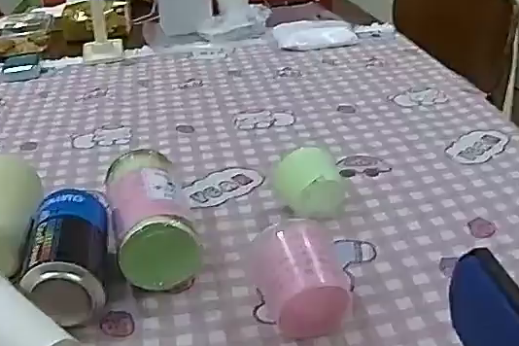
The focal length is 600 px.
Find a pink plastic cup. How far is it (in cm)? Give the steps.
Pixel: (305, 288)
Endpoints: (262, 295), (340, 264)
Span in pixels = sqrt((340 - 262)^2 + (295 - 264)^2) = 84 px
Real span ≈ 5.8 cm
Depth = focal length * real span / span in pixels = 600 * 5.8 / 84 = 41.4 cm
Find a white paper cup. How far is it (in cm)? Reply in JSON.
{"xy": [14, 345], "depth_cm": 34.1}
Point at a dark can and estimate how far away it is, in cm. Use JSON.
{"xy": [67, 240], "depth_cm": 43.3}
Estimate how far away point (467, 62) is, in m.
1.005
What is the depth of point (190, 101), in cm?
84.7
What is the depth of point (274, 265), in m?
0.407
